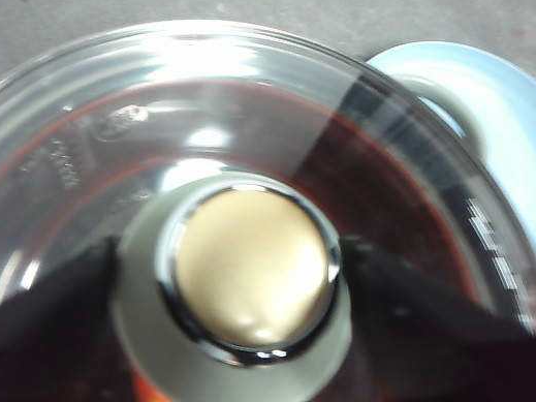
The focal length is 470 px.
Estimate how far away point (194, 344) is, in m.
0.109
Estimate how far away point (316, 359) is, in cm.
12.1
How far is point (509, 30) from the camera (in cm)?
43.2
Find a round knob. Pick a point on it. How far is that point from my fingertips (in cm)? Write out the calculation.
Where the fingertips would meet: pixel (229, 249), depth ~ 13.3 cm
Round knob: pixel (253, 254), depth ~ 11.3 cm
Forward = object depth - fingertip depth = 11.3 - 13.3 = -2.0 cm
Right of the fingertips ~ 0.6 cm
Down from the fingertips ~ -0.3 cm
Total distance = sqrt(forward**2 + right**2 + down**2) = sqrt((-2.0)**2 + 0.6**2 + (-0.3)**2) = 2.1 cm
